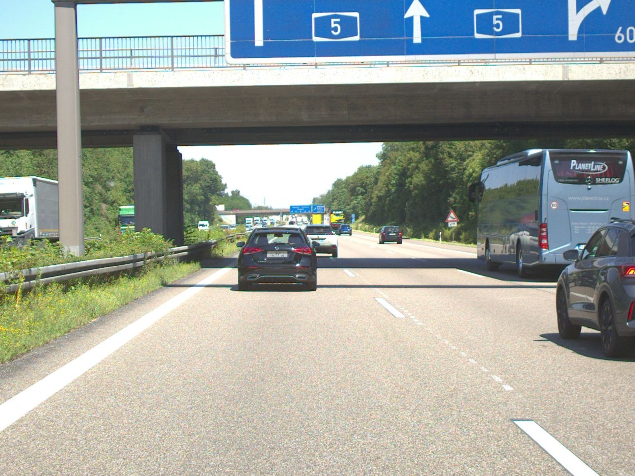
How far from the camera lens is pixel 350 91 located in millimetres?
47858

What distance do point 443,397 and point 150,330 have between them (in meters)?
8.04

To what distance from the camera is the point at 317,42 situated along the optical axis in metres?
31.1

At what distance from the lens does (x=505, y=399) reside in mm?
12149

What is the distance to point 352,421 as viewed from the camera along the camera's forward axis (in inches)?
422

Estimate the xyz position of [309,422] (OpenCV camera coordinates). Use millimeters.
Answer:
(-62, 1398, 10681)

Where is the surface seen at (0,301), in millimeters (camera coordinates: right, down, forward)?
(-4296, 856, 18884)

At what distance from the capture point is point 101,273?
2755 cm

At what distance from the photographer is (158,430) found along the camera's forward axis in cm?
1023

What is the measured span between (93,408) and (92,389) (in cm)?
135

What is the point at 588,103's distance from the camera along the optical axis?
48.5 metres

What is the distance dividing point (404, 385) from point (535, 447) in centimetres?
360

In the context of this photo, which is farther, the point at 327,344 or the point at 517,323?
the point at 517,323

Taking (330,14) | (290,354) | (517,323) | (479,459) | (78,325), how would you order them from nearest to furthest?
(479,459), (290,354), (78,325), (517,323), (330,14)

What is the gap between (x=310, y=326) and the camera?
2043 cm

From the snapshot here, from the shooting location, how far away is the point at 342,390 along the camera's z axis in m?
12.8

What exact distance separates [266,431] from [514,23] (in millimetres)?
22302

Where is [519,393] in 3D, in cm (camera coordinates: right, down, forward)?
(182, 139, 1262)

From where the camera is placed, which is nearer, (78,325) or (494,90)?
(78,325)

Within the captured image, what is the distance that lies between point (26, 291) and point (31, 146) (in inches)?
1478

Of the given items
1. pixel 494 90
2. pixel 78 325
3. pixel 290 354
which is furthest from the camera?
pixel 494 90

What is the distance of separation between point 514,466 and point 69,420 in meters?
3.69
